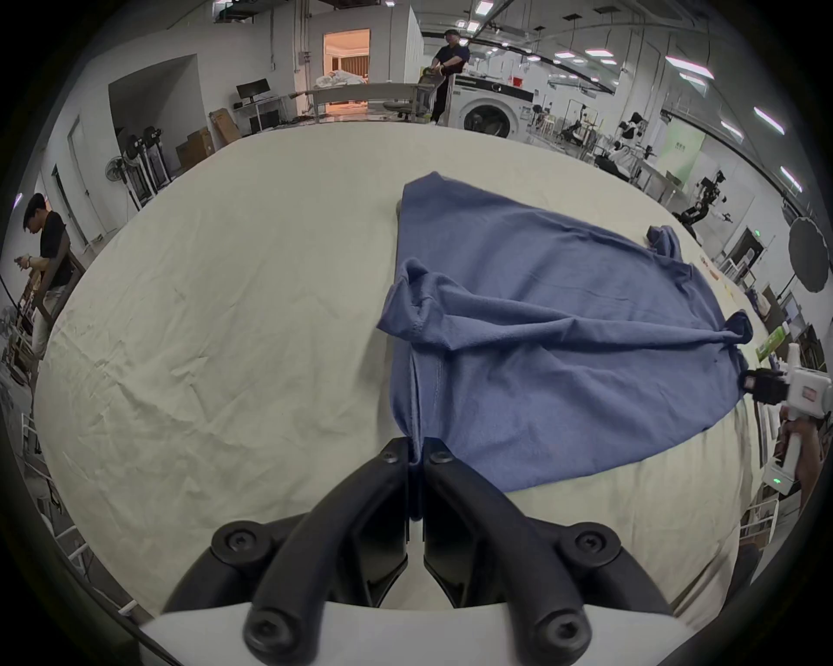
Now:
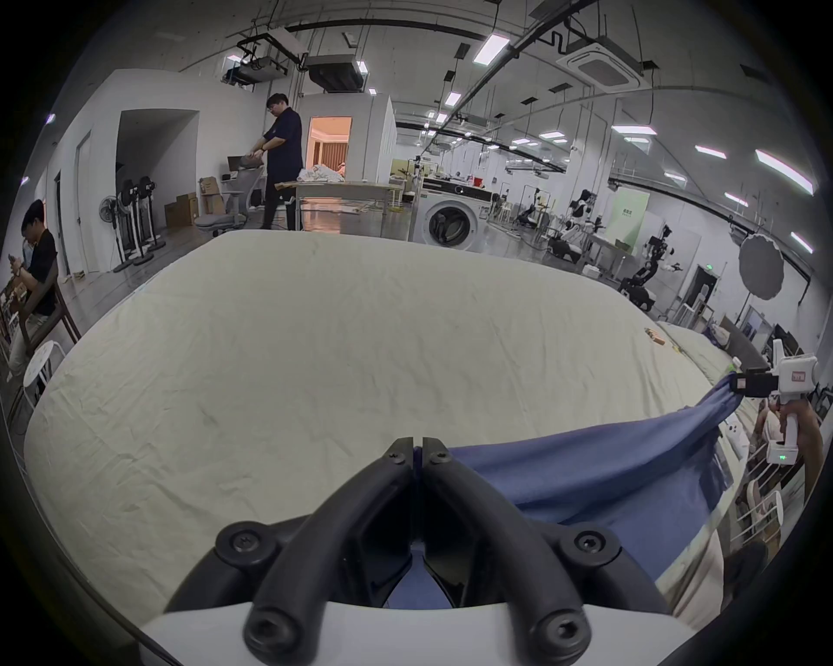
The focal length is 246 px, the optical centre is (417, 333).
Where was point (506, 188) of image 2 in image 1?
[549, 102]
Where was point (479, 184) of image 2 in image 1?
[519, 84]
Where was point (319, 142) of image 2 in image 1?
[336, 58]
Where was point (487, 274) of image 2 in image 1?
[528, 158]
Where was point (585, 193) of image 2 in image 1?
[635, 115]
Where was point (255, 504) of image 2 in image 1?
[208, 382]
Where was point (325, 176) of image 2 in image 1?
[344, 80]
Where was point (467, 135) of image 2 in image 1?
[504, 45]
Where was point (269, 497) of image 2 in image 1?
[225, 371]
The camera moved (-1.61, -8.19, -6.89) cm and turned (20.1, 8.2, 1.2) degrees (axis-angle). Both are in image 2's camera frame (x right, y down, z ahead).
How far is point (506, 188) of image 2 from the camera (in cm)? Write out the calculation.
Match in image 1: (549, 102)
Lens distortion: too large to triangulate
Depth ≈ 664.0 cm
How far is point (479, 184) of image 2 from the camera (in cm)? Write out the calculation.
Match in image 1: (519, 84)
Lens distortion: too large to triangulate
Depth ≈ 178.8 cm
